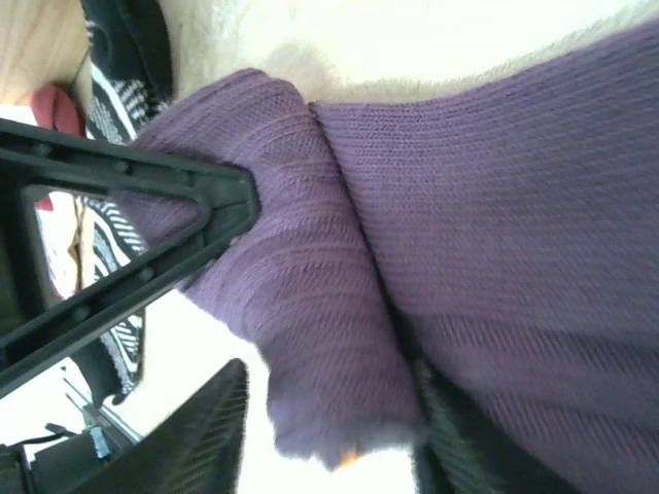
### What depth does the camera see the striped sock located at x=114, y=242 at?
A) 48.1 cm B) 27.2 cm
B)

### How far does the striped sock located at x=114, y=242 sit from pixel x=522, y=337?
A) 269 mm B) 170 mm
A)

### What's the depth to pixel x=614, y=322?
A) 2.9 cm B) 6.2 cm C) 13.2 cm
B)

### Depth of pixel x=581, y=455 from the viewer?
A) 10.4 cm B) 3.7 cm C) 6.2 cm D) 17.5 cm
C)

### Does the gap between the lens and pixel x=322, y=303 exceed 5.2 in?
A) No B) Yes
A)

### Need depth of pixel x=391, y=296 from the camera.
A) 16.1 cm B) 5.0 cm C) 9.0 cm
C)

